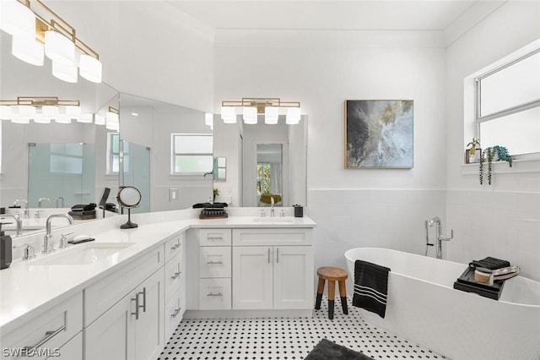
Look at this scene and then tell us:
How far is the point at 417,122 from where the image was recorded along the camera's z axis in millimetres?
2865

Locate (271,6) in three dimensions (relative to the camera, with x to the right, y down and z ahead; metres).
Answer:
(0.01, -1.75, 2.42)

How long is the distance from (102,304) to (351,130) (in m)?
2.71

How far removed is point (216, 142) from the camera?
280 cm

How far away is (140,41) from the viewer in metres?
2.39

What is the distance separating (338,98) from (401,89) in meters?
0.76

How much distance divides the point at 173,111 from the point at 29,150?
1393 mm

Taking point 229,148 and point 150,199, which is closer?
point 150,199

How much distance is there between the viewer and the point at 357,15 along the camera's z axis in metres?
2.56

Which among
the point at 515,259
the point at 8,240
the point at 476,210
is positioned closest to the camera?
the point at 8,240

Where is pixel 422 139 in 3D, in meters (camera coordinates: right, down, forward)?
(1.82, -0.48, 2.86)

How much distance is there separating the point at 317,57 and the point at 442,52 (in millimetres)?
1491

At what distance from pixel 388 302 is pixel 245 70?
2784 millimetres

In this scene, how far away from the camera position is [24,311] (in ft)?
2.35

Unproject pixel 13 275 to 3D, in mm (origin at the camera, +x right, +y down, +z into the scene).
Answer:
(-1083, 405, 1014)

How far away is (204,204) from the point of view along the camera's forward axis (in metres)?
2.69

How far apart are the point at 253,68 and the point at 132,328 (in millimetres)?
2697

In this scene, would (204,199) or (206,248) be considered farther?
(204,199)

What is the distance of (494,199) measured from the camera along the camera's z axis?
2.21 metres

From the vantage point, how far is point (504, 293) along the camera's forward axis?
1.92 m

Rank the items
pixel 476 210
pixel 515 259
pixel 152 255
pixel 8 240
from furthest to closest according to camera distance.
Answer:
pixel 476 210, pixel 515 259, pixel 152 255, pixel 8 240

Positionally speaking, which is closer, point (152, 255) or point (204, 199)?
point (152, 255)

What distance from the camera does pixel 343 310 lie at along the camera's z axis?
2.35 meters
